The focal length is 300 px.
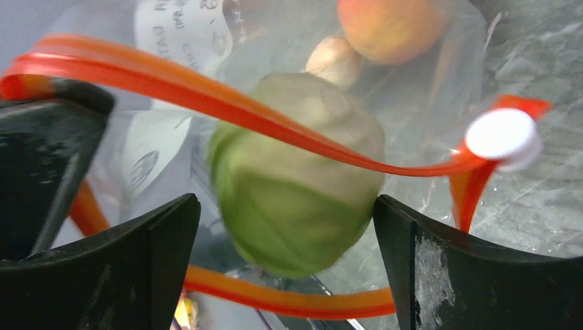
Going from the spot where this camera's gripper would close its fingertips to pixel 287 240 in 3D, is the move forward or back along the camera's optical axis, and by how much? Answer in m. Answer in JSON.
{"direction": "back", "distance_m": 0.024}

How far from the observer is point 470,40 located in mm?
214

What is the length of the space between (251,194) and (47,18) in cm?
52.6

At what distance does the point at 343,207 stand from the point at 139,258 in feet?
0.25

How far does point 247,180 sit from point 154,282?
1.91 inches

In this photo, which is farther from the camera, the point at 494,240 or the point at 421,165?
the point at 421,165

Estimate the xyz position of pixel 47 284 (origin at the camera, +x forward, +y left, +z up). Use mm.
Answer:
(59, 50, -24)

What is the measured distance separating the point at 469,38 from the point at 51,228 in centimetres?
26.3

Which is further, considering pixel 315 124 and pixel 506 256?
pixel 315 124

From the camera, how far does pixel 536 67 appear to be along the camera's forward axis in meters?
0.19

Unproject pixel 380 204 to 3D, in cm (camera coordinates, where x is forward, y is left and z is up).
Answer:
(13.1, -3.7, -1.8)

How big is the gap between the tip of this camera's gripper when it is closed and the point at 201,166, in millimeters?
556

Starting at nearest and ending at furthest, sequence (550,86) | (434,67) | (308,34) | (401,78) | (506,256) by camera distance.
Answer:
(506,256)
(550,86)
(434,67)
(401,78)
(308,34)

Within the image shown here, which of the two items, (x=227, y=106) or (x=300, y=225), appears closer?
(x=227, y=106)

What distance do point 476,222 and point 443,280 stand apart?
179 millimetres

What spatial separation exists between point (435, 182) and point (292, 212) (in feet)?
0.56

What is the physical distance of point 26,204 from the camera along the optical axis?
0.301 ft

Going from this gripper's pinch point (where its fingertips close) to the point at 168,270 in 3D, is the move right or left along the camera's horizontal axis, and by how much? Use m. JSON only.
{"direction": "left", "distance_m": 0.043}

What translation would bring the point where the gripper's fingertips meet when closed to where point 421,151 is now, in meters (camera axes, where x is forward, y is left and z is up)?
(0.104, -0.112, 0.029)

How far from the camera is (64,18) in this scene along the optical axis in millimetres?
451

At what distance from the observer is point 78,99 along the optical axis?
0.08m

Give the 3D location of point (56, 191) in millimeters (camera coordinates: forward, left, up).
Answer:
(91, 74, -9)

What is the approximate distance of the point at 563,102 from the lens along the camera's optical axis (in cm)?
17.8

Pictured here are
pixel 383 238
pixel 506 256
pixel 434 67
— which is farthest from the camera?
pixel 434 67

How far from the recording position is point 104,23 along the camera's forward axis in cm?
48.0

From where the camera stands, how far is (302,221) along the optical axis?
0.404 feet

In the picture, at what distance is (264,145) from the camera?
4.72 inches
